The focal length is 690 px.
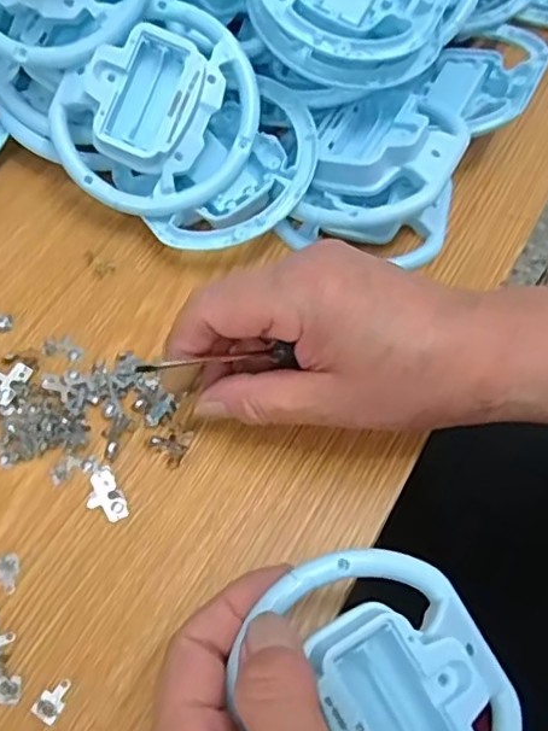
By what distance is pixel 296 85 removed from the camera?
378mm

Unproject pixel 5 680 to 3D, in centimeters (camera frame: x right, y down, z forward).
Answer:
(-10.2, 12.1, 24.8)

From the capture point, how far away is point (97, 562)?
27.4 cm

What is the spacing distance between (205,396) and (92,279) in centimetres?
10.2

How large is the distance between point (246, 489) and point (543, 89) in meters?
0.338

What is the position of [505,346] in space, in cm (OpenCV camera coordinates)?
(8.6, -0.6, 26.9)

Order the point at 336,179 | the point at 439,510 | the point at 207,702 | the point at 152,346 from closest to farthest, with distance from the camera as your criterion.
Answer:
1. the point at 207,702
2. the point at 152,346
3. the point at 336,179
4. the point at 439,510

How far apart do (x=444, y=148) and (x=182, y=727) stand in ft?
0.970

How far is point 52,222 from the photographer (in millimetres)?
359

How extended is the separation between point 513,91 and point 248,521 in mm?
276

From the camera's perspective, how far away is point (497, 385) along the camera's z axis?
0.874 feet

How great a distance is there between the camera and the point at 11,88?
36.6cm

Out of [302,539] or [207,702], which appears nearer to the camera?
[207,702]

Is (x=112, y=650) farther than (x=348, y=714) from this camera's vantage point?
Yes

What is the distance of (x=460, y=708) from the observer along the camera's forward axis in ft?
0.723

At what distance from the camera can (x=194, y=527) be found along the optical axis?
28.7 cm

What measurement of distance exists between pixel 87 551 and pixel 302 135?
232mm

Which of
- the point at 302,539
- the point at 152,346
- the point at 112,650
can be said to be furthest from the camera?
the point at 152,346

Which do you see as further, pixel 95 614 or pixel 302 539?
pixel 302 539

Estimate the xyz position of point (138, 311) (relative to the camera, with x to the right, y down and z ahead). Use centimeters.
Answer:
(-6.7, -2.6, 33.7)

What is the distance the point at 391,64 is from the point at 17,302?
218 mm

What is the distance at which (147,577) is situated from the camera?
0.274m

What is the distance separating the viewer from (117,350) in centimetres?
32.5
